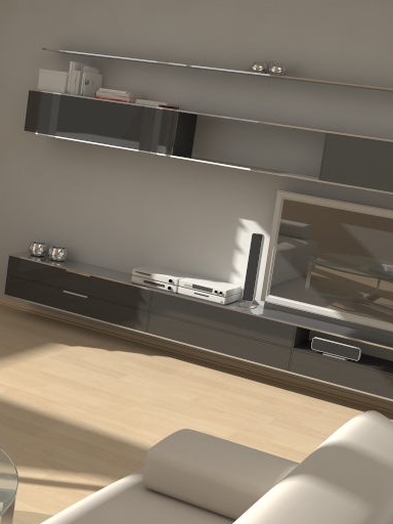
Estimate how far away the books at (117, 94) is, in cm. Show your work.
Edge pixels: (95, 92), (138, 94)
True span ≈ 29.5 cm
Apparent span = √((138 − 95)² + (94 − 92)²) = 43 px
Focal length ≈ 910 px
Distance from the camera = focal length × true span / apparent span = 910 × 29.5 / 43 = 624.3 cm
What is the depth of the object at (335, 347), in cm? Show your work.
Edge pixels: (311, 343), (360, 356)
True span ≈ 31.3 cm
Apparent span = √((360 − 311)² + (356 − 343)²) = 51 px
Distance from the camera = focal length × true span / apparent span = 910 × 31.3 / 51 = 558.5 cm
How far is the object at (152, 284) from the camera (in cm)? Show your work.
Edge pixels: (131, 279), (176, 284)
True span ≈ 31.4 cm
Apparent span = √((176 − 131)² + (284 − 279)²) = 45 px
Distance from the camera = focal length × true span / apparent span = 910 × 31.4 / 45 = 635.0 cm
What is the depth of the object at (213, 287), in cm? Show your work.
Edge pixels: (177, 284), (242, 291)
True span ≈ 43.2 cm
Apparent span = √((242 − 177)² + (291 − 284)²) = 65 px
Distance from the camera = focal length × true span / apparent span = 910 × 43.2 / 65 = 604.8 cm
